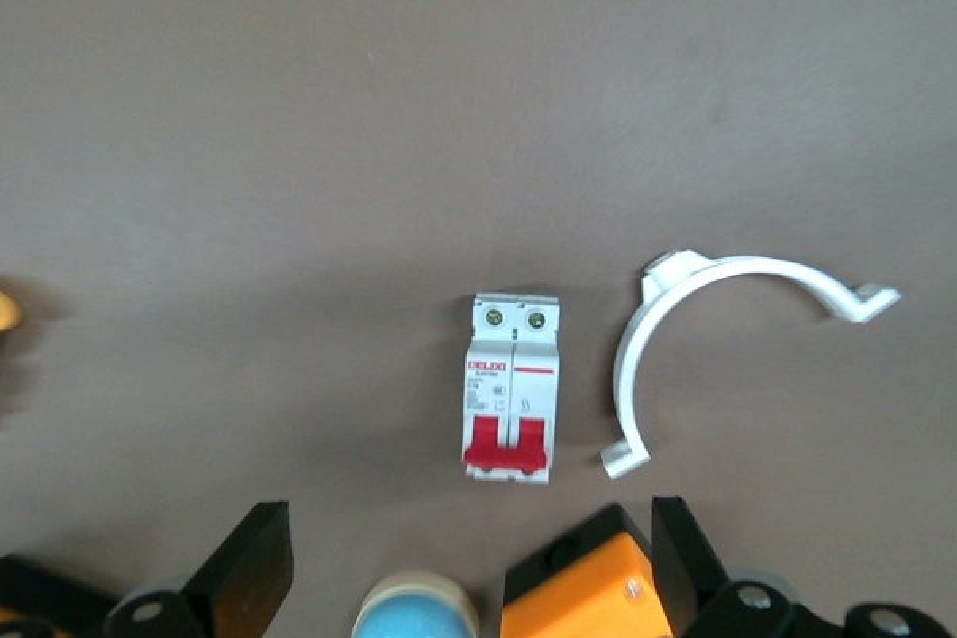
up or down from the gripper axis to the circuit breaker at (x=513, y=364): up
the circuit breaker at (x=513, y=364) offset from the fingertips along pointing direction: 7.3cm
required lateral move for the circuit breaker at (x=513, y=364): right
